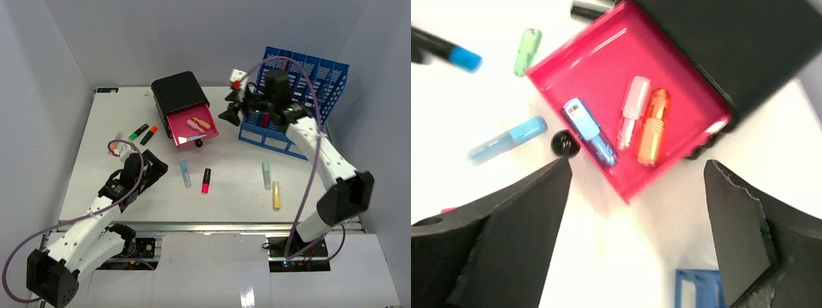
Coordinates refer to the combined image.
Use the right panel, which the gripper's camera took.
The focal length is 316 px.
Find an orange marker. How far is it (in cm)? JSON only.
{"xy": [652, 127], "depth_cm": 35.1}
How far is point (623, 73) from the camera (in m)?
0.375
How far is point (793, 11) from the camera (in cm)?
37.9
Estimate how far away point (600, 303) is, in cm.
39.1
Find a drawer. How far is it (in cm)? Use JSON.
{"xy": [603, 64], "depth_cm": 37.6}
